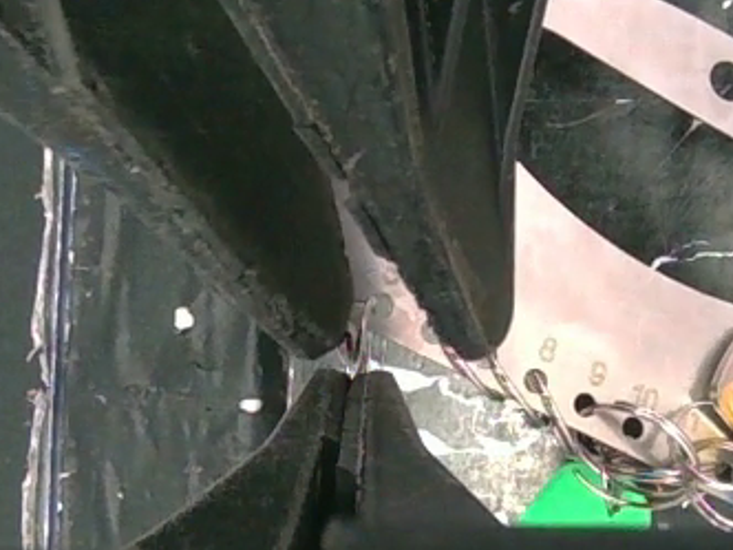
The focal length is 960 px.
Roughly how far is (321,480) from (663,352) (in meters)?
0.09

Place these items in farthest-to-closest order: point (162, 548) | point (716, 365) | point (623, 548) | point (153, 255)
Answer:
1. point (153, 255)
2. point (716, 365)
3. point (162, 548)
4. point (623, 548)

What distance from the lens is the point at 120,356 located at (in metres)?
0.26

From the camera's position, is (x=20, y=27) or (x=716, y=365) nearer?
(x=20, y=27)

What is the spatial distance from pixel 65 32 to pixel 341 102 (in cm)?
2.6

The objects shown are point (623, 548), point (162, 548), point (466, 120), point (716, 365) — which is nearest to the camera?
point (623, 548)

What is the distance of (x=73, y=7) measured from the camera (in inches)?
3.50

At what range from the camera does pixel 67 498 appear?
10.59 inches

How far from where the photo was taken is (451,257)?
10.8cm

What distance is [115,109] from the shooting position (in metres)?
0.10

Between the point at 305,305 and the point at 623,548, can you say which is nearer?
the point at 623,548

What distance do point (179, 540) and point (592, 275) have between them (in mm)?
105

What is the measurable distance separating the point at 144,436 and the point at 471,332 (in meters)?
0.16

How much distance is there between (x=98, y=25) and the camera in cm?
9.1

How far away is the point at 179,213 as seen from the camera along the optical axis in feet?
0.36

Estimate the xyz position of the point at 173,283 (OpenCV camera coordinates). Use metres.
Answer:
(-0.052, 0.002, 0.259)

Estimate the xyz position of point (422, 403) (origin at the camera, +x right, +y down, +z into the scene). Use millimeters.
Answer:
(14, 31, 230)

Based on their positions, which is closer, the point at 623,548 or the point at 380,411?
the point at 623,548

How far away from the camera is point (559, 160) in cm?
21.9

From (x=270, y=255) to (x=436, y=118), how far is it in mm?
30

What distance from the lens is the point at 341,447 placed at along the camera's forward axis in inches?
4.25

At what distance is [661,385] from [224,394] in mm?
123

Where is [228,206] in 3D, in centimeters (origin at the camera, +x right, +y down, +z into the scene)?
(-1.6, -0.8, 10.9)
